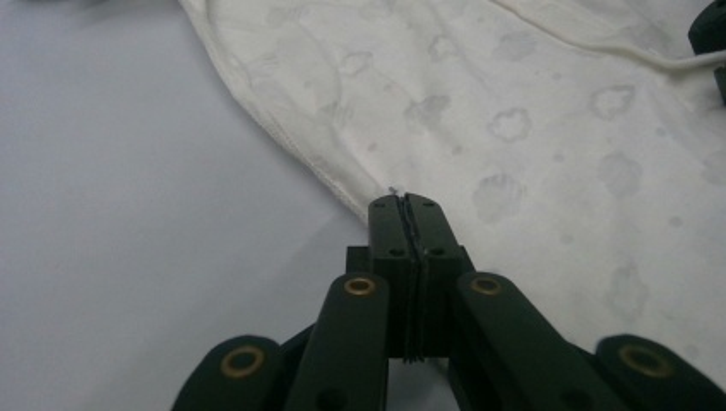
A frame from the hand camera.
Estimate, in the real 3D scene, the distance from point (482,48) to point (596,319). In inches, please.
Somewhere around 4.4 inches.
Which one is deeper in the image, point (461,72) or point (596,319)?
Point (461,72), it's more distant.
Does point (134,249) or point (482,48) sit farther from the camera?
Point (482,48), by depth.
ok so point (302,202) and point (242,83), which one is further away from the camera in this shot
Point (242,83) is deeper.
